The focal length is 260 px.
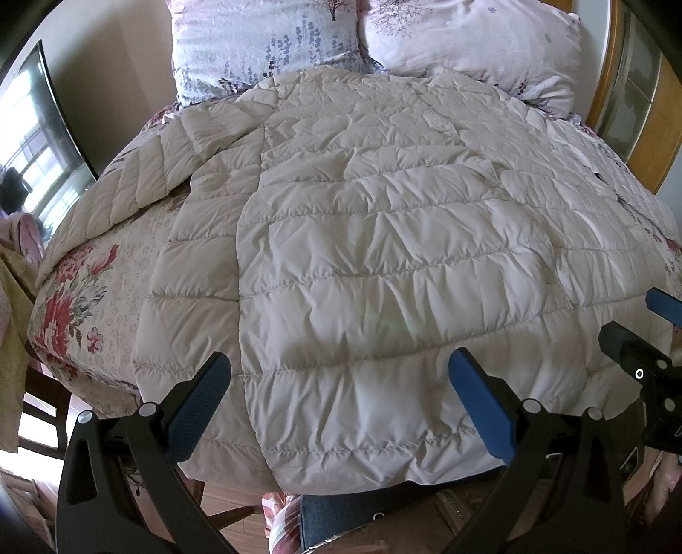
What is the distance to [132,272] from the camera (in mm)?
179

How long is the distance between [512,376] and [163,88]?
87.6cm

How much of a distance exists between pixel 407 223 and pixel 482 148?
0.148m

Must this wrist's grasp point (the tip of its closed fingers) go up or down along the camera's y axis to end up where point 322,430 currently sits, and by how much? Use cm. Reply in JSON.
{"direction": "down", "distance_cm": 3.2}

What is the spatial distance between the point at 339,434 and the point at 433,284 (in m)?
0.083

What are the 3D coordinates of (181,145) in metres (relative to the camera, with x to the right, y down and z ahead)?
(-0.188, -0.156, 0.242)

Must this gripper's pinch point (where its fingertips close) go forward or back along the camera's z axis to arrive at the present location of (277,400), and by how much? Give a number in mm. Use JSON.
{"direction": "back", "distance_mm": 22}

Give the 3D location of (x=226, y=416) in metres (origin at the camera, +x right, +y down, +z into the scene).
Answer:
(-0.055, 0.068, 0.106)

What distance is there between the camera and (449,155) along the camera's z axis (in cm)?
19.0

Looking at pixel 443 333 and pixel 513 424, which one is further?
pixel 443 333

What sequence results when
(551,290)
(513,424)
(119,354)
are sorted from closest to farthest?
(513,424) → (551,290) → (119,354)

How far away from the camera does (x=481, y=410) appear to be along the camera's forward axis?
0.072m

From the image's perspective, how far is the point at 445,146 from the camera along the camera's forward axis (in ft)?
0.659

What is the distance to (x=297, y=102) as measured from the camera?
0.946 feet

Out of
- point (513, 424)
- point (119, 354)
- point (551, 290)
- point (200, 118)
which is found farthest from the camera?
point (200, 118)

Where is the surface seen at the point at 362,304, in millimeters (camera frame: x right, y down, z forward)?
(11, 13, 122)

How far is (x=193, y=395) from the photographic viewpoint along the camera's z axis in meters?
0.073

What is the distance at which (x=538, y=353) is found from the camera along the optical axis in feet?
0.281

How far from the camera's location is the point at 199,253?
0.514ft

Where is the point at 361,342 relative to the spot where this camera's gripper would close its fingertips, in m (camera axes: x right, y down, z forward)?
(0.010, -0.006, -0.017)

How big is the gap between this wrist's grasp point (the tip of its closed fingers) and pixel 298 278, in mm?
40

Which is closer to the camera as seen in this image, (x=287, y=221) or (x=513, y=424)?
(x=513, y=424)

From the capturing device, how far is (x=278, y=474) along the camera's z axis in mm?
95

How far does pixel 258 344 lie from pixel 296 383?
0.028 m

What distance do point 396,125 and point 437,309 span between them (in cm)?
20.8

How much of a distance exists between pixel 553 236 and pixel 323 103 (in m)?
0.292

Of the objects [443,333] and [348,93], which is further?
[348,93]
